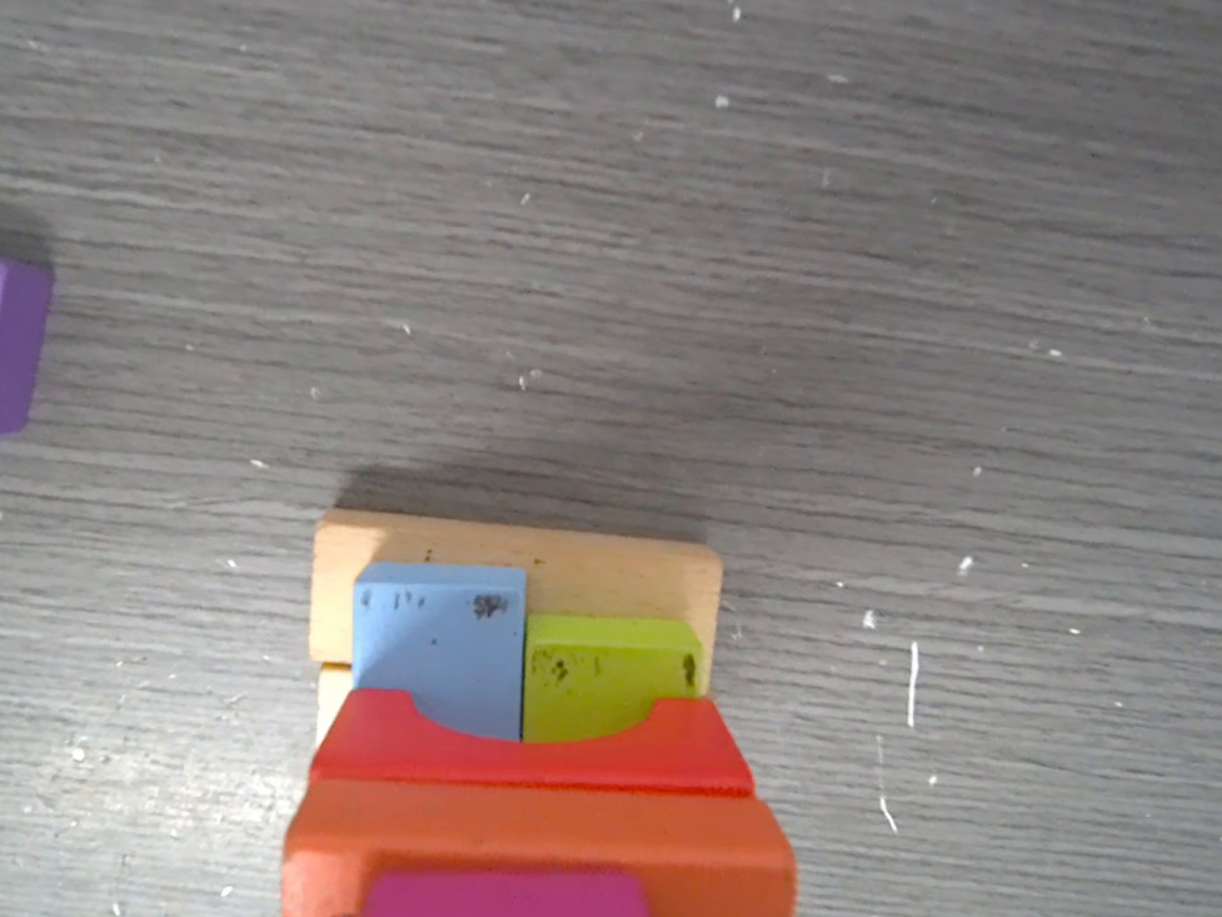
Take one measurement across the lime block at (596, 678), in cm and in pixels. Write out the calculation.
Physical span ~ 3.0 cm
Edge pixels: (525, 677), (706, 682)
Apparent span = sqrt((706 - 525)**2 + (682 - 677)**2) = 181 px
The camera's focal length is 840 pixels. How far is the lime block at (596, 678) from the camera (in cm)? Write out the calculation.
Depth = focal length * physical span / apparent span = 840 * 3.0 / 181 = 13.9 cm
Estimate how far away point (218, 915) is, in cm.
17.8
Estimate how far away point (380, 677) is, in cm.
14.0
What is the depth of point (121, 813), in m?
0.174
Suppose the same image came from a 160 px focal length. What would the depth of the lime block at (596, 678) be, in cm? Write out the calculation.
Depth = focal length * physical span / apparent span = 160 * 3.0 / 181 = 2.7 cm
